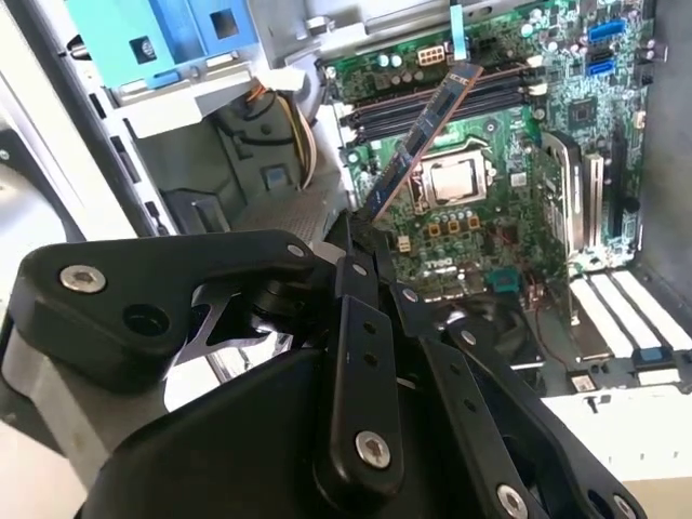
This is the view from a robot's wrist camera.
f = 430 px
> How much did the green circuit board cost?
The photo can't tell us what the board cost.
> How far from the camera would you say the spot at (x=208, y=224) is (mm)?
263 mm
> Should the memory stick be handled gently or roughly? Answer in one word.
Gently
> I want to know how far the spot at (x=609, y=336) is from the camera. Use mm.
343 mm
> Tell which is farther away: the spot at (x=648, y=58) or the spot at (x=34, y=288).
the spot at (x=648, y=58)
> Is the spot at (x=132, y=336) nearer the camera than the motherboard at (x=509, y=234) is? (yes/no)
yes
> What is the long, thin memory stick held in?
The black gripper's jaws
